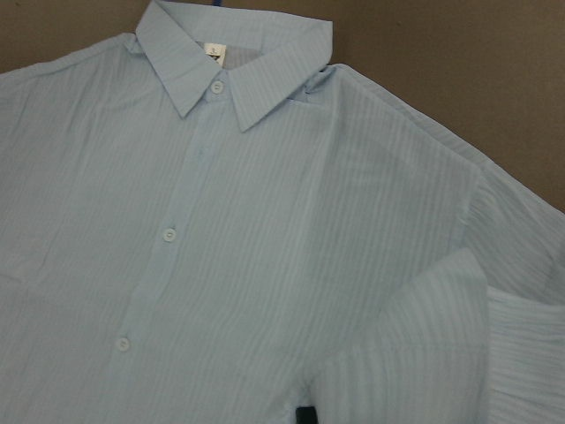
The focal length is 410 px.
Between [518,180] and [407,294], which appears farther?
[518,180]

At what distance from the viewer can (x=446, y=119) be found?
1.087 ft

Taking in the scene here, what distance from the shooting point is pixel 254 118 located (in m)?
0.376

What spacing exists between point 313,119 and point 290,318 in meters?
0.172

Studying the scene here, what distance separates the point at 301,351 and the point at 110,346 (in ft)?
0.592

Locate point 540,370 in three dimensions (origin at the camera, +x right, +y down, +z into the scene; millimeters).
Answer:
(155, 96, 245)

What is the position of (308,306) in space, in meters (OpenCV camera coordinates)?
(0.020, 0.077, 0.330)

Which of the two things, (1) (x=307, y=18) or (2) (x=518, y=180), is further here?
(1) (x=307, y=18)

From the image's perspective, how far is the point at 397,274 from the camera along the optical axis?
0.315 m

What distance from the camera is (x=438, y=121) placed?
0.333 metres

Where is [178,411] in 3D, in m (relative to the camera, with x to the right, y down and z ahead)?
(-0.088, 0.169, 0.344)

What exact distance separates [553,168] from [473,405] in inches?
7.58

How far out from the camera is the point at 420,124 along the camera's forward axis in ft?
1.095

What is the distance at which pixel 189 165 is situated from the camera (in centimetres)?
38.7

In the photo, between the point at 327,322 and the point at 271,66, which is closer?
the point at 327,322

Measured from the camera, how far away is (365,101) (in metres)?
0.351

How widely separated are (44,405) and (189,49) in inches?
14.60

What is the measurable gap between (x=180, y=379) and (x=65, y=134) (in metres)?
0.283

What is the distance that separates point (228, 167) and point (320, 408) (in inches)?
9.41

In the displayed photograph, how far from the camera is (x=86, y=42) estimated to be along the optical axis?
0.458m

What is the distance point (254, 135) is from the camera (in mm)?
376

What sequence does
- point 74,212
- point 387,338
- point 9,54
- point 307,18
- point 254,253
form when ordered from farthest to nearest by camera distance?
1. point 9,54
2. point 74,212
3. point 307,18
4. point 254,253
5. point 387,338

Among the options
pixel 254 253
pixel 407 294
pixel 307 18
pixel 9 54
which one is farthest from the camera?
pixel 9 54
